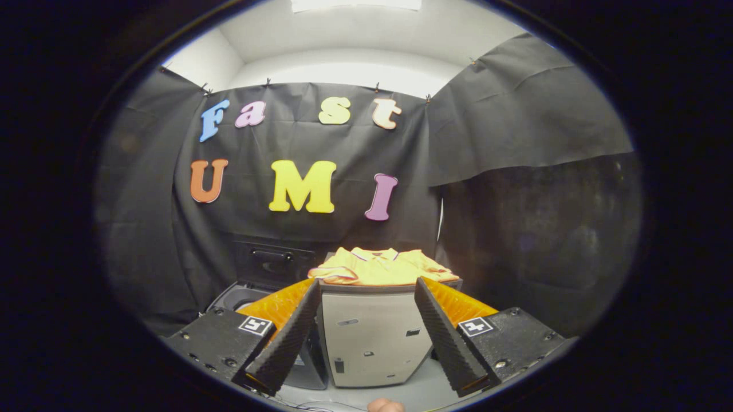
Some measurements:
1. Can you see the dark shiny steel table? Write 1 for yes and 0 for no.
0
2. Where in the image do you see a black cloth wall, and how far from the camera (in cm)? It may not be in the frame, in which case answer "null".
504,126, 51 centimetres
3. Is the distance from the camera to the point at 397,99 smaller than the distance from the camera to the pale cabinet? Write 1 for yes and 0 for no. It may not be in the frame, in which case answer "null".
0
